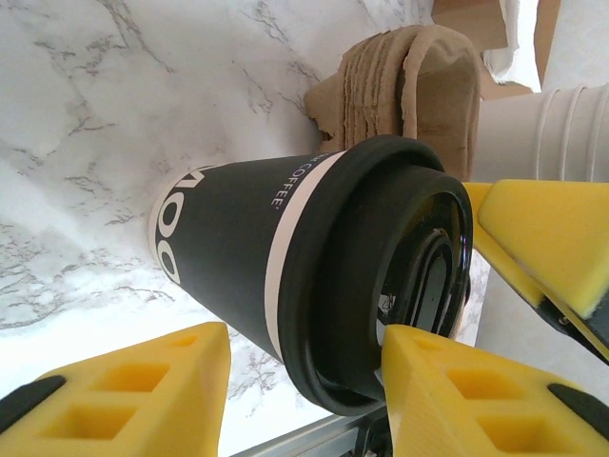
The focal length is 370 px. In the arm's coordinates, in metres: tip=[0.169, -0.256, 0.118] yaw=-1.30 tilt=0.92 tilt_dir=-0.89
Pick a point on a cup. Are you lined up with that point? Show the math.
Cup: pixel (285, 267)
Where the gripper would land if it went straight down: (307, 343)
Gap right in the picture ≈ -0.004 m
Gap up in the picture ≈ 0.021 m
Picture right, in the arm's axes = (cos(yaw), sin(yaw)) = (cos(-1.30), sin(-1.30)) = (0.267, -0.964)
Picture up, in the arm's axes = (-sin(yaw), cos(yaw)) = (0.964, 0.267)
Move = gap right × picture right + gap up × picture up = -0.004 × (0.267, -0.964) + 0.021 × (0.964, 0.267) = (0.019, 0.009) m
New position = tip + move = (0.169, -0.256) + (0.019, 0.009) = (0.188, -0.247) m
Distance to move = √(0.019² + 0.009²) = 0.021 m
Lined up (within 0.02 m)? 0.021 ≥ 0.02, so no
